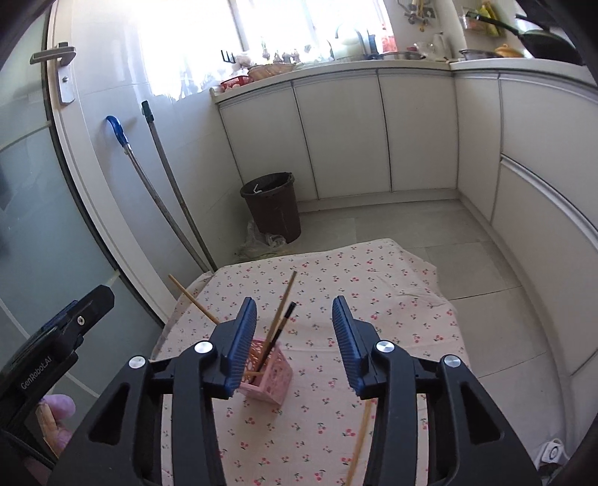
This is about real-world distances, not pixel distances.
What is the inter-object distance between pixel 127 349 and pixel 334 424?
450 millimetres

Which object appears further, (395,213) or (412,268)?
(395,213)

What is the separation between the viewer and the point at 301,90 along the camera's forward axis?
2.965 ft

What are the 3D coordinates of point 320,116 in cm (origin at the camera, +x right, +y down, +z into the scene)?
(12.1, -62.1, 97.1)

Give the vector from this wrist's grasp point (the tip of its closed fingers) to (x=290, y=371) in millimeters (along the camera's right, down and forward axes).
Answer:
(-8, 168, 211)

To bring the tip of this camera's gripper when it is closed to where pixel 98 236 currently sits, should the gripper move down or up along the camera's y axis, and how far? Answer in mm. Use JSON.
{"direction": "up", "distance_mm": 58}

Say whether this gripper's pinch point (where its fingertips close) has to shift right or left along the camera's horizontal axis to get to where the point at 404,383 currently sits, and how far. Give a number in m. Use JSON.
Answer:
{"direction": "right", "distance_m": 0.032}

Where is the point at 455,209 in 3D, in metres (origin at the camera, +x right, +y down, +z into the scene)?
(0.881, -0.206, 1.034)

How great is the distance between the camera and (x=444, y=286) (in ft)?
2.282

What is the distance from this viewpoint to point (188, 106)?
0.781 metres

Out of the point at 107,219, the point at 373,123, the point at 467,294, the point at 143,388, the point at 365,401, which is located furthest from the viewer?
the point at 373,123

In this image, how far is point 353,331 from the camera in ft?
0.277

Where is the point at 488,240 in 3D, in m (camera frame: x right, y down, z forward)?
(0.892, -0.030, 0.787)

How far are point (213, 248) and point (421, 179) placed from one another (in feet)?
3.603

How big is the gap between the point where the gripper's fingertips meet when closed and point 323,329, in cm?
29.9

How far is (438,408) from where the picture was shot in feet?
0.158

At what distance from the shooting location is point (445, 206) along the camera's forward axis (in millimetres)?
1080

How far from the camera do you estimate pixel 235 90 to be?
92.8 centimetres

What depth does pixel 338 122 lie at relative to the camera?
97.4 centimetres

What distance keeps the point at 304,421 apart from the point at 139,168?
692 mm

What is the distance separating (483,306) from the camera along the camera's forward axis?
1.863 feet

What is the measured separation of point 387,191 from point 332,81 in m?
0.640

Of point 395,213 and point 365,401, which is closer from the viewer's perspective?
point 365,401

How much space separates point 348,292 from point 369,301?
0.051 m

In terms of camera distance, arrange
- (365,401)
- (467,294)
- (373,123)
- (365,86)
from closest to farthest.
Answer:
(365,401) → (467,294) → (365,86) → (373,123)

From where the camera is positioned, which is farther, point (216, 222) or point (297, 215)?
point (297, 215)

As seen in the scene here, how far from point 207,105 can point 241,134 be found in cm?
24.4
